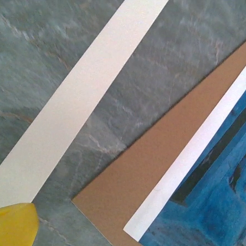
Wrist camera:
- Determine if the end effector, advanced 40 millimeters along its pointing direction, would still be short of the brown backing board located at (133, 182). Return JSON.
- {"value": true}
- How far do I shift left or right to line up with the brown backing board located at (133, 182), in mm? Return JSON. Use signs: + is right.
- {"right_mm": -7}
